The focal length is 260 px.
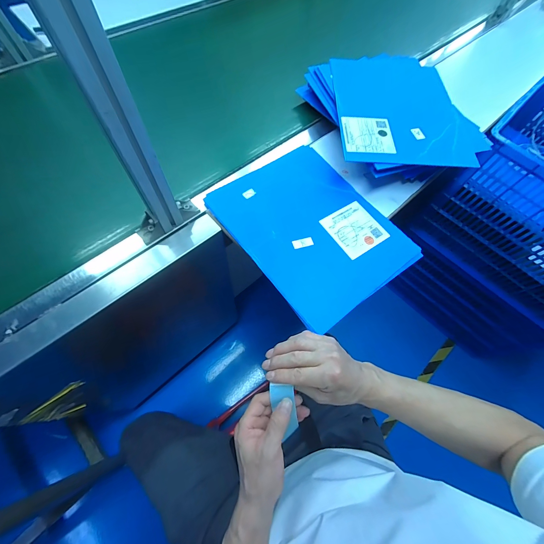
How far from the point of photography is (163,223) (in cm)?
45.7

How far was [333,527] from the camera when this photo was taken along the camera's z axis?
0.278 metres

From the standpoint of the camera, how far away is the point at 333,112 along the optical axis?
576mm

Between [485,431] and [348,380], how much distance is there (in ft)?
0.599

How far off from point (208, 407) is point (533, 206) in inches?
52.53

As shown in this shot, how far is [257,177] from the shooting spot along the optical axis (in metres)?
0.533

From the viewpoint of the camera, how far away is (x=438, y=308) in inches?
46.94

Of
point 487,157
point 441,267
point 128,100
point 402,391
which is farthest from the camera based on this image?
point 441,267

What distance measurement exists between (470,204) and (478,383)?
1.043 meters

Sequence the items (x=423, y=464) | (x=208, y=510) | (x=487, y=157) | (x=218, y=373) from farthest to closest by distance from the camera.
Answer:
(x=218, y=373), (x=487, y=157), (x=423, y=464), (x=208, y=510)

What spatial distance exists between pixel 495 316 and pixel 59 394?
1.385 meters

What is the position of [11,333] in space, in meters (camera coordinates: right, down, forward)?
(-0.390, 0.093, 0.386)

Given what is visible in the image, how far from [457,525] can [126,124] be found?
50.8 centimetres

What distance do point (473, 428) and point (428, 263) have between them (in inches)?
34.37

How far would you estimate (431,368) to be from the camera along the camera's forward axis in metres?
1.165

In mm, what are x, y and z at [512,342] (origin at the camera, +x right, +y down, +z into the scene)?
(969, 283, 1037)

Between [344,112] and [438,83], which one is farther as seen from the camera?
[344,112]

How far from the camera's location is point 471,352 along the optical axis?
4.064ft

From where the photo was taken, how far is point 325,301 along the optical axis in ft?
1.436

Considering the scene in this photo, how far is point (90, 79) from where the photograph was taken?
0.807 ft

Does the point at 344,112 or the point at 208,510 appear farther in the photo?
the point at 344,112

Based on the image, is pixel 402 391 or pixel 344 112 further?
pixel 344 112

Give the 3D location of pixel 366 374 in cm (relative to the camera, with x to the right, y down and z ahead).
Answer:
(13.3, 14.4, 36.4)
